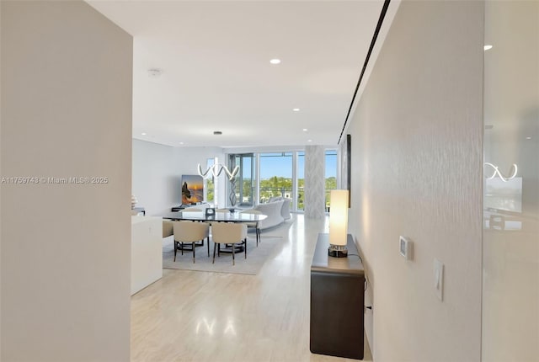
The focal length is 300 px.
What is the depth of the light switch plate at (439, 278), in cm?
106.2
